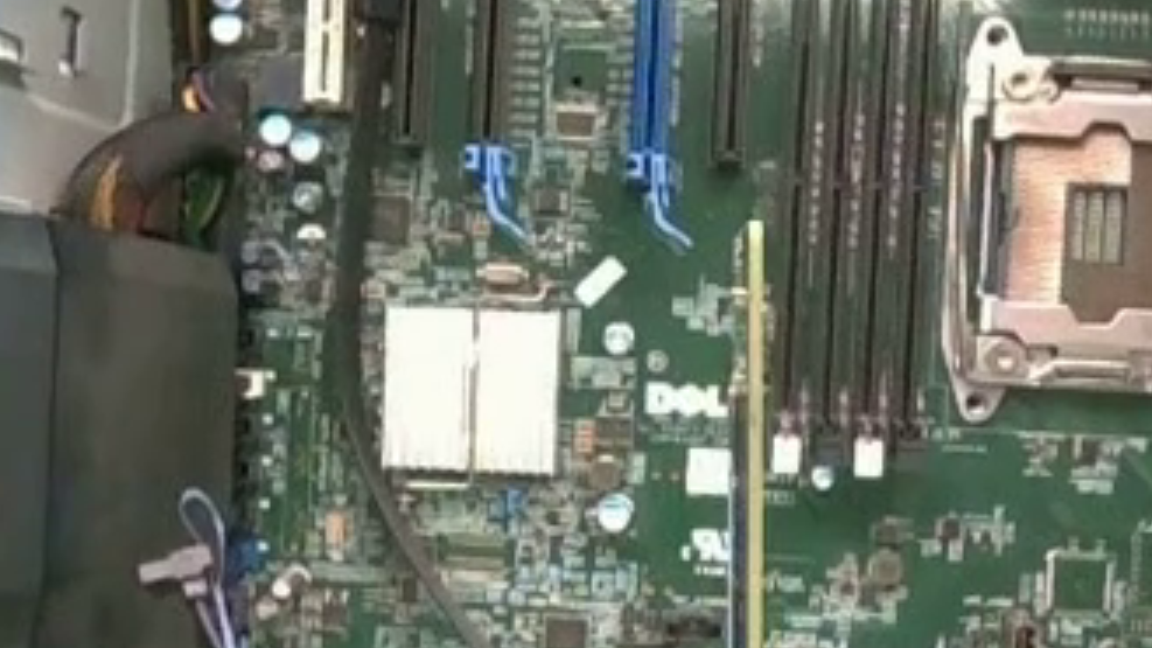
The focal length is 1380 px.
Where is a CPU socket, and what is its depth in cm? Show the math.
Position in the image: (1097, 173)
Edge pixels: (1089, 385), (1105, 60)
Apparent span = sqrt((1105 - 1089)**2 + (385 - 60)**2) = 325 px
Actual span ~ 8.4 cm
Depth = focal length * actual span / apparent span = 1380 * 8.4 / 325 = 35.7 cm
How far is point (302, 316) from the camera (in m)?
0.362
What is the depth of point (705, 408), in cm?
36.1
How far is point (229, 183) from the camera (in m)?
0.323
